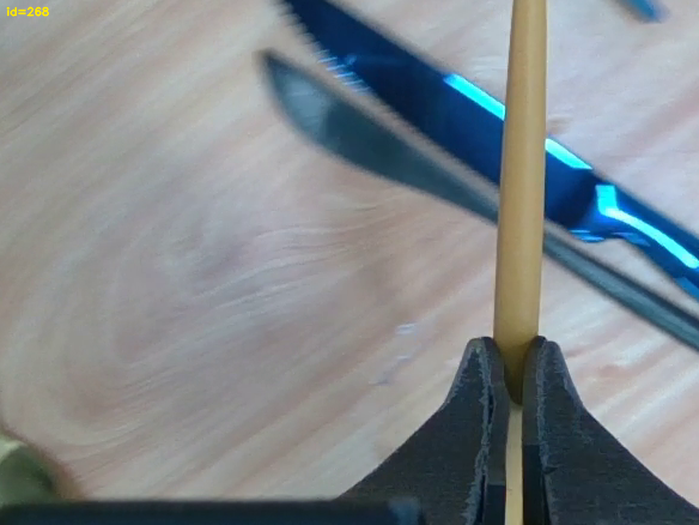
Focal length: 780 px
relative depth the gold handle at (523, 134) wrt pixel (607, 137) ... -0.088 metres
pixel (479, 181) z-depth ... 0.220 metres
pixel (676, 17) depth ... 0.212 metres
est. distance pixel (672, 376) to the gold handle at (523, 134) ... 0.138 metres
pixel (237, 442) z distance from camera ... 0.236 metres
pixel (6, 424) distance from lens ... 0.235 metres
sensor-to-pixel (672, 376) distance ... 0.232 metres
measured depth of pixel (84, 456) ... 0.236 metres
